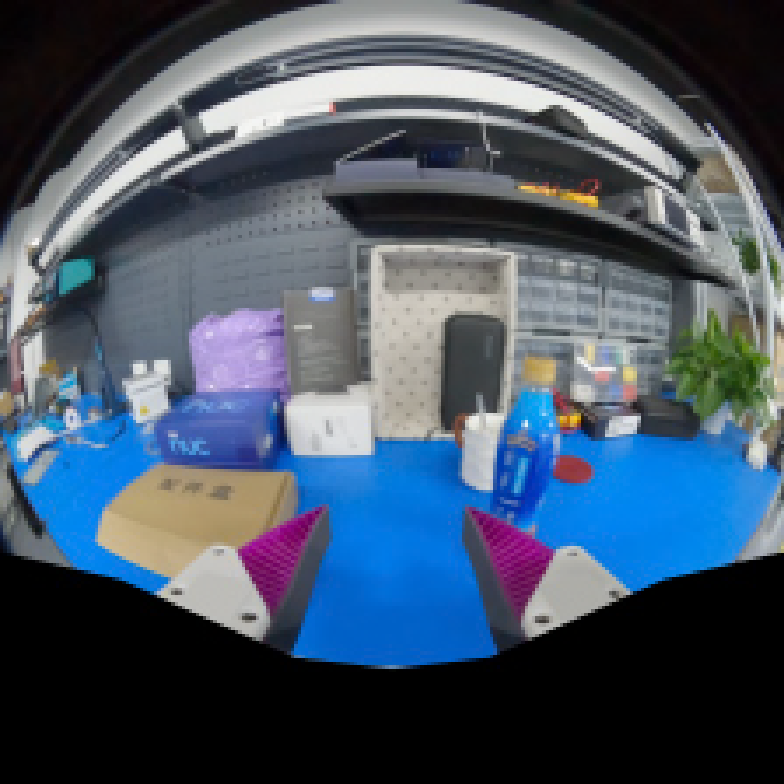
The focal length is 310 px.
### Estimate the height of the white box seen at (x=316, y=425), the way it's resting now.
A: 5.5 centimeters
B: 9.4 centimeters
B: 9.4 centimeters

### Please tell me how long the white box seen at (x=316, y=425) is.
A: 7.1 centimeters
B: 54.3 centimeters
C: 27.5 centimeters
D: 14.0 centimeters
D: 14.0 centimeters

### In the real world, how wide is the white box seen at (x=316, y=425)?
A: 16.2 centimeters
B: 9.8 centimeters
B: 9.8 centimeters

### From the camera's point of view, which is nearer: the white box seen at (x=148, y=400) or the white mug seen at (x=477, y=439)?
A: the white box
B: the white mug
B: the white mug

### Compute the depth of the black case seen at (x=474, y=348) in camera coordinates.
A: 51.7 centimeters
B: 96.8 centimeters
A: 51.7 centimeters

